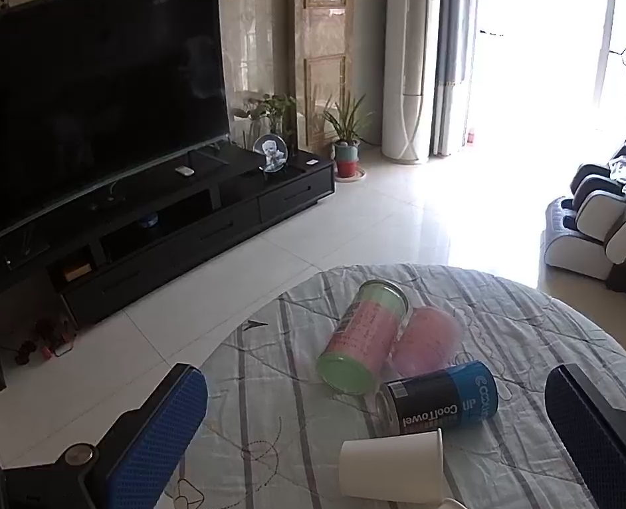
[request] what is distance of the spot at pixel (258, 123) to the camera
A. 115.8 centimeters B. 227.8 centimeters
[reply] B. 227.8 centimeters
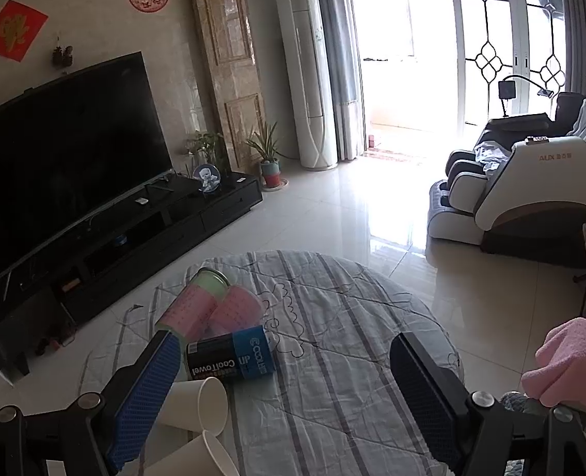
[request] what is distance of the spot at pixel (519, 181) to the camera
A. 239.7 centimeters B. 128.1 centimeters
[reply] B. 128.1 centimeters
